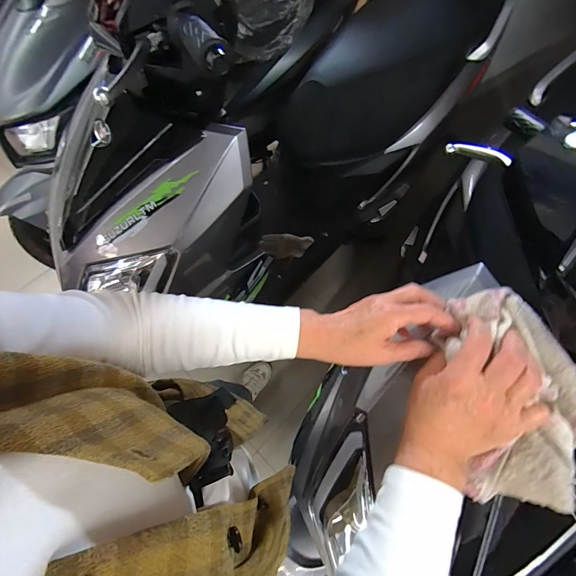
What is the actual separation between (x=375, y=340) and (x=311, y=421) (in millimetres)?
315

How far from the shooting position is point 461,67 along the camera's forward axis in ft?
3.18

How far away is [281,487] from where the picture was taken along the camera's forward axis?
401mm

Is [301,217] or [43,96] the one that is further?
[301,217]

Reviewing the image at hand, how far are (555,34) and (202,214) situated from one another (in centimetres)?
170.7

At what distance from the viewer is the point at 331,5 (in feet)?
3.86

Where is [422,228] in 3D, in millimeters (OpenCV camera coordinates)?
(435, -193, 1055)

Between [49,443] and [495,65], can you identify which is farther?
[495,65]

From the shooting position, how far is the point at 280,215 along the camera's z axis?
1206mm

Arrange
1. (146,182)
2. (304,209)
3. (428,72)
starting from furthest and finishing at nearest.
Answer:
1. (304,209)
2. (428,72)
3. (146,182)

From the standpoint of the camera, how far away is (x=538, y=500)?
0.28m

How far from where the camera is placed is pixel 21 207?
3.364 ft

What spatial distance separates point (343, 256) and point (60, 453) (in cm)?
136.4

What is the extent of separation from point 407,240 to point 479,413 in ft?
2.87

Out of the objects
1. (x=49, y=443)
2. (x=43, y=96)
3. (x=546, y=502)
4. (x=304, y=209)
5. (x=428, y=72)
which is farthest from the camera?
(x=304, y=209)

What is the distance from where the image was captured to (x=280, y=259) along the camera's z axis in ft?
3.66

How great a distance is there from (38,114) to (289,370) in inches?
41.56

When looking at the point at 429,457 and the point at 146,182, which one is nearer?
the point at 429,457

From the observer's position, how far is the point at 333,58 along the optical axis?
889mm

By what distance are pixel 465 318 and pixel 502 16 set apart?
46.93 inches

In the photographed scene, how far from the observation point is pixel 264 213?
122.8cm

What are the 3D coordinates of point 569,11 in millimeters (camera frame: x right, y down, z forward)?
(1094, -1077, 1265)

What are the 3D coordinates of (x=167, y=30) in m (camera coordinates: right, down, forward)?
(-0.140, -0.299, 0.378)
